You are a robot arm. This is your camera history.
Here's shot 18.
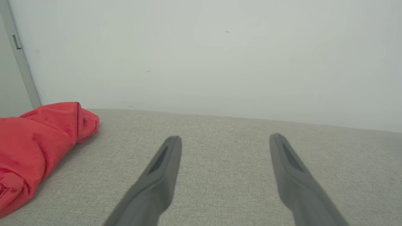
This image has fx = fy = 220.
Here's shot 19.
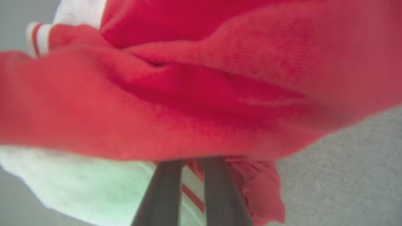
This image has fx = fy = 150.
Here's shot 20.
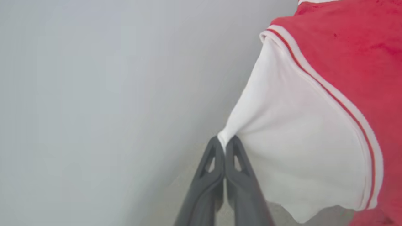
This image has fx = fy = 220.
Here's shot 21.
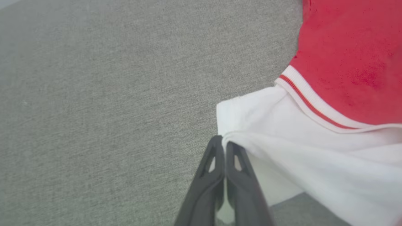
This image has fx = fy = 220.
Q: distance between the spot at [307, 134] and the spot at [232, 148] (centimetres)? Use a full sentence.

The spot at [232, 148] lies at a distance from the spot at [307, 134] of about 6.9 centimeters.

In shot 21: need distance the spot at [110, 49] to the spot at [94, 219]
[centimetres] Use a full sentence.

The distance of the spot at [110, 49] from the spot at [94, 219] is about 15.1 centimeters.

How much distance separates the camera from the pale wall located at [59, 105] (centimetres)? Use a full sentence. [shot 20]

The camera is separated from the pale wall located at [59, 105] by 42.5 centimeters.

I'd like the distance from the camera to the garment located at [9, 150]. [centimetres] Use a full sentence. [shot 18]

The distance between the lens and the garment located at [9, 150] is 28.8 centimeters.

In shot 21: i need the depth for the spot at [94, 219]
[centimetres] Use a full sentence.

Seen from the camera, the spot at [94, 219] lies at a depth of 15.0 centimeters.

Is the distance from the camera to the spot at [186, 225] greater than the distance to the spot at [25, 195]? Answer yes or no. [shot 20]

no

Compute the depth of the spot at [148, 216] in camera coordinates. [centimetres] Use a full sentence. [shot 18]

From the lens, the spot at [148, 216] is about 7.3 centimeters away.

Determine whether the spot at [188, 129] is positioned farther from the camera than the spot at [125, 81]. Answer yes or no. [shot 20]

yes

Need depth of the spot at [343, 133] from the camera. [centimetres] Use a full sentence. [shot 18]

The range from the camera to the spot at [343, 133] is 41.8 centimeters.

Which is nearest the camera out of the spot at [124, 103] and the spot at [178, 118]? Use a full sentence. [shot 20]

Of the spot at [124, 103] and the spot at [178, 118], nearest the camera position is the spot at [124, 103].

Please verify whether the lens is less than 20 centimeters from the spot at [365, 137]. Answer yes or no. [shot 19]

yes

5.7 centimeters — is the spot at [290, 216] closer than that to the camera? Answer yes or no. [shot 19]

no

